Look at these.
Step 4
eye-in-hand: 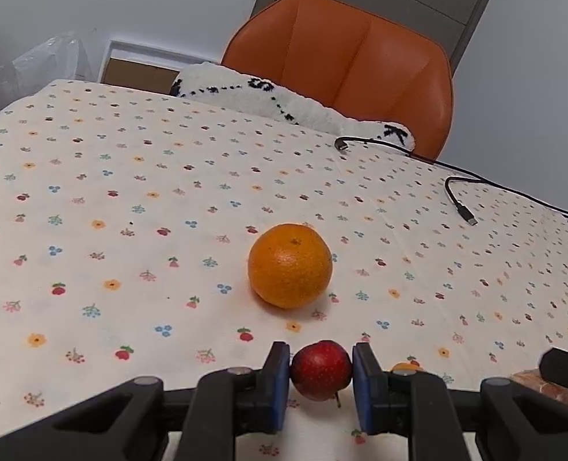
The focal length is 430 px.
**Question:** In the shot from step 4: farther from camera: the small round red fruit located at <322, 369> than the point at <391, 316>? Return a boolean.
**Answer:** False

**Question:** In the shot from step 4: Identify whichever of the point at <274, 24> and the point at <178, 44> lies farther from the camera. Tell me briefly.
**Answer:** The point at <178, 44>.

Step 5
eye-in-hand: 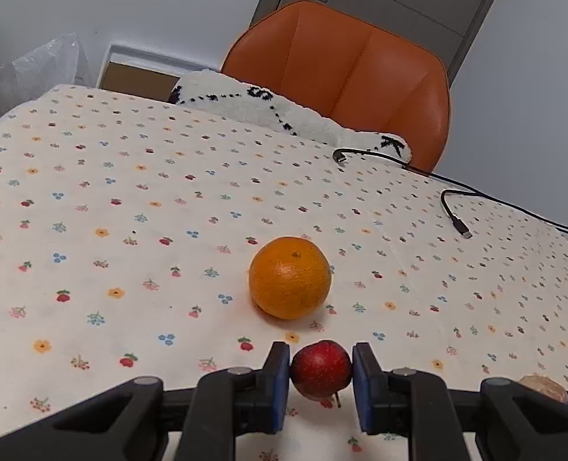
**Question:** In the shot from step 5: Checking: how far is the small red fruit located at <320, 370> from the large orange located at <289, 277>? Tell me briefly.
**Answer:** 7.2 cm

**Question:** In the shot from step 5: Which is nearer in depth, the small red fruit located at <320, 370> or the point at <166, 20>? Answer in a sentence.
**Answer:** The small red fruit located at <320, 370> sits closer.

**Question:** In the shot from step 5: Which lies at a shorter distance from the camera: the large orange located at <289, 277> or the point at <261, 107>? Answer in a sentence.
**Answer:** I'd say the large orange located at <289, 277>.

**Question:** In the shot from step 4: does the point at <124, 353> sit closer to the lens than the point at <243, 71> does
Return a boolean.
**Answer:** True

